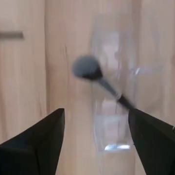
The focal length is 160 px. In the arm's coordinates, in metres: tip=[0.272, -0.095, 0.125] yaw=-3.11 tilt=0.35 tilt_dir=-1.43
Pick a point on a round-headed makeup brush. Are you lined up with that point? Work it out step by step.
Round-headed makeup brush: at (96, 79)
Going straight down, the gripper lands at: (94, 101)
Gap right in the image ≈ 0.004 m
Gap up in the image ≈ 0.033 m
Image right, in the arm's axes = (cos(yaw), sin(yaw)) = (cos(-3.11), sin(-3.11)) = (-1.000, -0.032)
Image up, in the arm's axes = (-sin(yaw), cos(yaw)) = (0.032, -1.000)
Move = gap right · image right + gap up · image up = 0.004 · (-1.000, -0.032) + 0.033 · (0.032, -1.000) = (-0.003, -0.033) m
Target = tip + move = (0.272, -0.095) + (-0.003, -0.033) = (0.269, -0.128) m
Length of the move = √((-0.003)² + (-0.033)²) = 0.033 m
Lined up (within 0.02 m)? 0.033 ≥ 0.02, so no
